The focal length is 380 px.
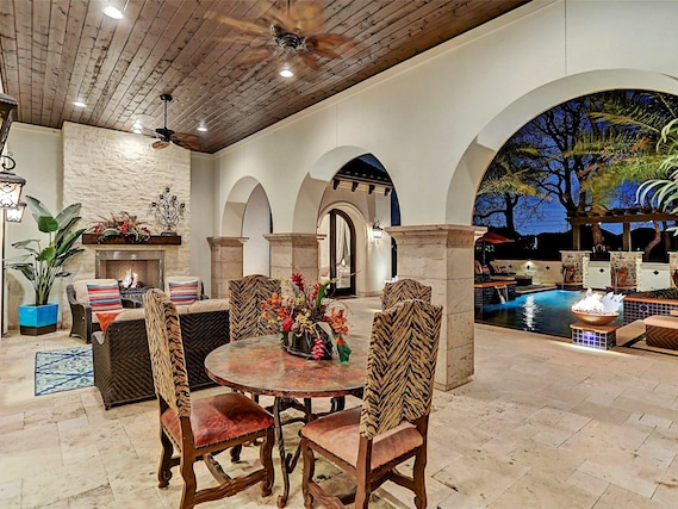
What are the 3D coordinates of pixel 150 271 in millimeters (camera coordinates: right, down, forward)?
(-3899, 345, 8044)

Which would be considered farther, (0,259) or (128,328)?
(0,259)

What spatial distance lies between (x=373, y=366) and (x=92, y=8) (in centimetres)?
404

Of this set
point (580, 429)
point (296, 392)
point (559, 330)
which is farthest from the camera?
point (559, 330)

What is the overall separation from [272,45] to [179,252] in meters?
5.44

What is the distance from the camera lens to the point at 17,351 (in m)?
5.58

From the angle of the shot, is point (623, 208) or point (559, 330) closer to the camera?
point (559, 330)

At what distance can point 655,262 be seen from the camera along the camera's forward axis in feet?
41.5

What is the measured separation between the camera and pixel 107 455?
276 centimetres

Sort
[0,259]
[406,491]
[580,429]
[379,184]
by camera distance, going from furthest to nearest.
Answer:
1. [379,184]
2. [0,259]
3. [580,429]
4. [406,491]

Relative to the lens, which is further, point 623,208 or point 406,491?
point 623,208

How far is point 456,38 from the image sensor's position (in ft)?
12.4

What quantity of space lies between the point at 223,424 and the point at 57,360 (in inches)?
168

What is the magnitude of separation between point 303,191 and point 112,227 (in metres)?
4.01

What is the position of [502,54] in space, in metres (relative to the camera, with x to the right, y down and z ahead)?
(1.51, -1.85, 3.44)

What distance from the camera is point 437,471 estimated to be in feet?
8.16

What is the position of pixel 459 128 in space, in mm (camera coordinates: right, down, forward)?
(1216, -1272, 3770)

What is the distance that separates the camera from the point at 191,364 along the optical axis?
3.89 metres

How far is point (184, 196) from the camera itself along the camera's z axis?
8266 mm

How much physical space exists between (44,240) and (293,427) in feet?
21.8

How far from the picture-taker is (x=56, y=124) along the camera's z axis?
7.21m

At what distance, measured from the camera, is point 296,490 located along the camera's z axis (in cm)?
234

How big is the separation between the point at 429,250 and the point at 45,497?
11.6 feet
